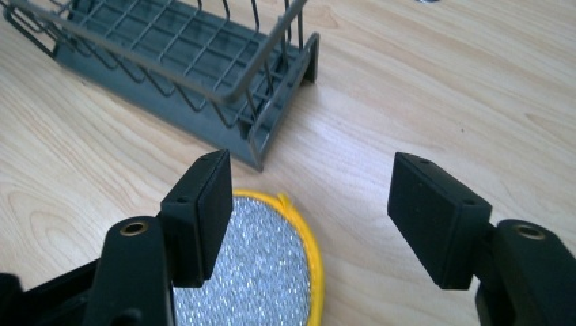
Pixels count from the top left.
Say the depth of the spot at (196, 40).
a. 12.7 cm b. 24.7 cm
b. 24.7 cm
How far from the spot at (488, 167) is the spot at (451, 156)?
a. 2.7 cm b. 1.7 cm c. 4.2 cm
a. 2.7 cm
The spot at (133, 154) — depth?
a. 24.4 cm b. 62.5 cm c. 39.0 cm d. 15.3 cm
a. 24.4 cm
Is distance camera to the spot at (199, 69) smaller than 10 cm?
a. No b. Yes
a. No
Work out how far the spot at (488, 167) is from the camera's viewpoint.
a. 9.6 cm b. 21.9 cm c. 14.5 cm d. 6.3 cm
b. 21.9 cm
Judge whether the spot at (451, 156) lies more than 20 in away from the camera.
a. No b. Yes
a. No
